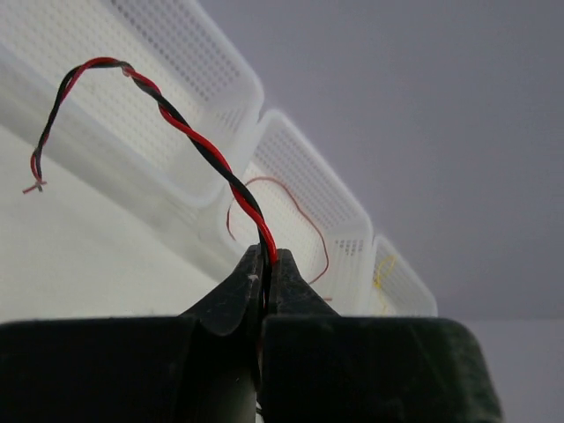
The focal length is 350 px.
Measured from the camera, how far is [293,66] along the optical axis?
20.07 inches

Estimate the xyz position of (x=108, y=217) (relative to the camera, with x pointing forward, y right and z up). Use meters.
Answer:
(0.425, -0.218, -0.001)

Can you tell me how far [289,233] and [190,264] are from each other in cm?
22.9

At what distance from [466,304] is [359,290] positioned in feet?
1.385

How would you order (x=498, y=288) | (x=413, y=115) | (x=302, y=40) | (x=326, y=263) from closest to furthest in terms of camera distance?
1. (x=302, y=40)
2. (x=413, y=115)
3. (x=326, y=263)
4. (x=498, y=288)

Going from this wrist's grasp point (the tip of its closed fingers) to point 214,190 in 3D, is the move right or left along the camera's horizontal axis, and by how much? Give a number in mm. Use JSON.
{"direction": "left", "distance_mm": 81}

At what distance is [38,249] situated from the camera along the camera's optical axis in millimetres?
362

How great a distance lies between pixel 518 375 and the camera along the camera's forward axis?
78.9cm

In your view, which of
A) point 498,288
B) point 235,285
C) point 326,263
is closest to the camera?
point 235,285

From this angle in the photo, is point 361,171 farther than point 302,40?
Yes

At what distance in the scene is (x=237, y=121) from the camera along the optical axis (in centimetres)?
51.4

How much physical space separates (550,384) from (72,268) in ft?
3.106

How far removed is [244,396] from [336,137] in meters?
0.560

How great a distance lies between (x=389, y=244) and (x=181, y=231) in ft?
1.539

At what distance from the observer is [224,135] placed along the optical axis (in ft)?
1.664

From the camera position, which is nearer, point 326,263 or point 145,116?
point 145,116

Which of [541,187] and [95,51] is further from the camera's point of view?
[541,187]

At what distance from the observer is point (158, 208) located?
18.80 inches

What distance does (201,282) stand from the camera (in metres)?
0.504

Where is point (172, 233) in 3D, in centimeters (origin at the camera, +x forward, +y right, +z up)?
(48.6, -15.8, -2.5)

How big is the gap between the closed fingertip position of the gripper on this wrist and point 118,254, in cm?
34.1

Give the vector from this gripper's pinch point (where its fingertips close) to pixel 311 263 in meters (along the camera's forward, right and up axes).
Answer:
(0.555, 0.061, -0.079)

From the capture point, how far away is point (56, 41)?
16.42 inches

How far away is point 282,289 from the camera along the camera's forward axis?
0.314 feet

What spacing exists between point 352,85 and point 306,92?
7.2cm

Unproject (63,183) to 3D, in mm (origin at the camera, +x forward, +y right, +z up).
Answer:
(393, -255, 38)

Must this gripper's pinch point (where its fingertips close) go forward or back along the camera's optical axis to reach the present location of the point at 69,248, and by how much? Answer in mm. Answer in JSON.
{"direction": "forward", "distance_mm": 235}
